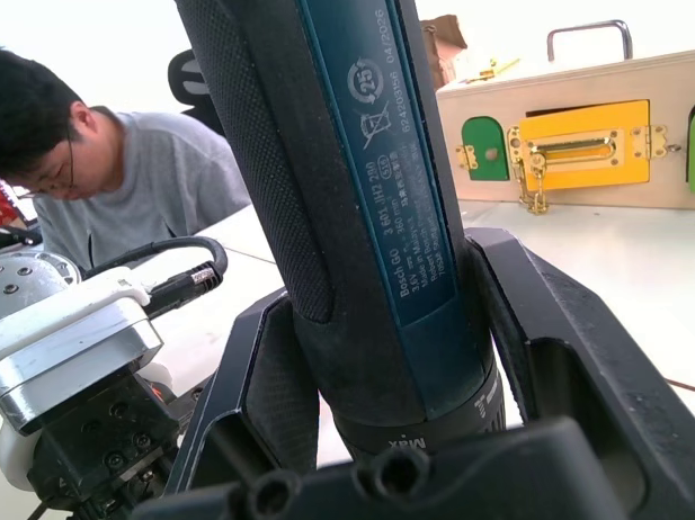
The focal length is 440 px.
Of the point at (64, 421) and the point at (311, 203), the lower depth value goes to the point at (311, 203).
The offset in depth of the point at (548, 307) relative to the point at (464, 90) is -360 mm.
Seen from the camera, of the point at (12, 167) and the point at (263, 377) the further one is the point at (12, 167).
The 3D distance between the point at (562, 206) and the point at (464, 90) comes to 145 mm.
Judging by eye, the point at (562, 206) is 411 mm from the camera.
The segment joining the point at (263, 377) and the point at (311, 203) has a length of 29 mm.
